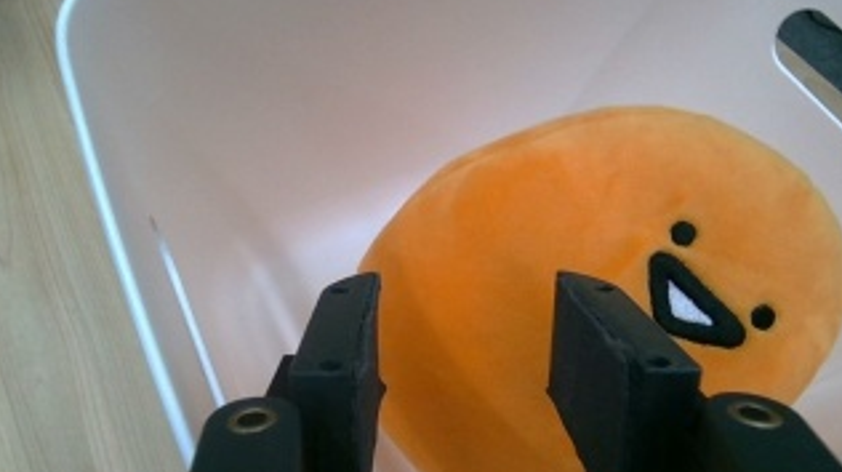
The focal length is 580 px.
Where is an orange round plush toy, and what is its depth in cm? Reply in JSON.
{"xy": [640, 198], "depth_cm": 14.2}
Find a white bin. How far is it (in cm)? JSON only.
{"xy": [283, 81], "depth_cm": 19.6}
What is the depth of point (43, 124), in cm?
29.1
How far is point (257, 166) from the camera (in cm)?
22.2
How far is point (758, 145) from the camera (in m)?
0.144
